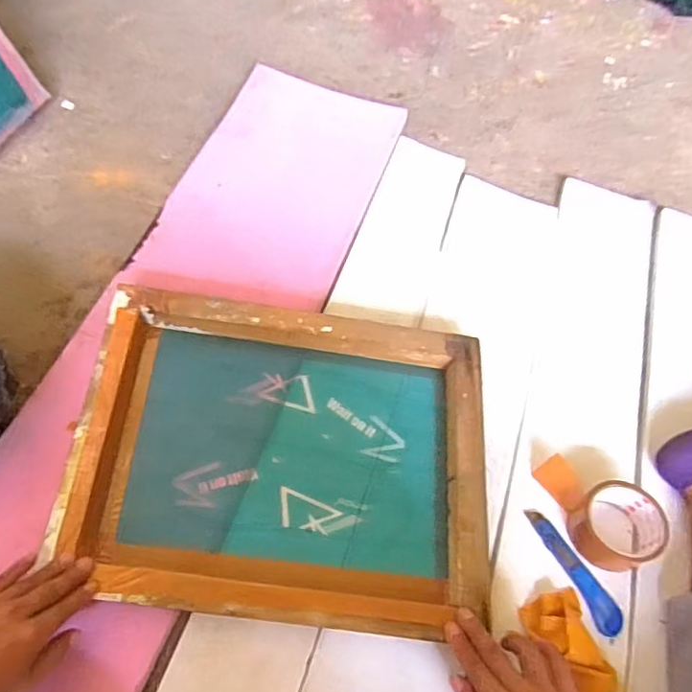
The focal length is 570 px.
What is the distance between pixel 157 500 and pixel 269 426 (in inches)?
6.14

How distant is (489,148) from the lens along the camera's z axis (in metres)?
0.975

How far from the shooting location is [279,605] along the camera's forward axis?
1.841 ft

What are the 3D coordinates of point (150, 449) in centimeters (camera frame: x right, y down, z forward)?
(-22.7, 12.0, 63.0)

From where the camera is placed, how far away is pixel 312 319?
717 millimetres

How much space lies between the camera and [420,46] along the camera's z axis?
1.064 m

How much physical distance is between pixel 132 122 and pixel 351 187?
1.188ft

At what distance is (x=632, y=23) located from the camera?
3.835 feet

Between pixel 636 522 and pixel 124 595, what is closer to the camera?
pixel 124 595

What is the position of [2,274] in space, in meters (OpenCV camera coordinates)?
(-0.474, -0.097, 0.748)

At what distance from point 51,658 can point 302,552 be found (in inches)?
10.33

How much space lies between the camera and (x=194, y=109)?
92.5cm

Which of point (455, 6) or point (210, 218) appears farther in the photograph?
point (455, 6)

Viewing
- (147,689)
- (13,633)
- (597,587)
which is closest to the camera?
(13,633)

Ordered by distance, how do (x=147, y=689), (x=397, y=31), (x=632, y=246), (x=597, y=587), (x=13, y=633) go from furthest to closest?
(x=397, y=31) > (x=632, y=246) > (x=597, y=587) > (x=147, y=689) > (x=13, y=633)

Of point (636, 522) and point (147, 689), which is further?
point (636, 522)

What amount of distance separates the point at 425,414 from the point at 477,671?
0.948 ft

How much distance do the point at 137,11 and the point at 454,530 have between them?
3.322ft

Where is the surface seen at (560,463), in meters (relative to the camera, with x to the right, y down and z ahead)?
(0.241, 0.135, 0.658)

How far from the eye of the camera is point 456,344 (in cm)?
73.1

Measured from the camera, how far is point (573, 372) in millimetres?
784

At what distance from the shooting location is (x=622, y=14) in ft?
3.854

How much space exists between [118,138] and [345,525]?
2.224 ft
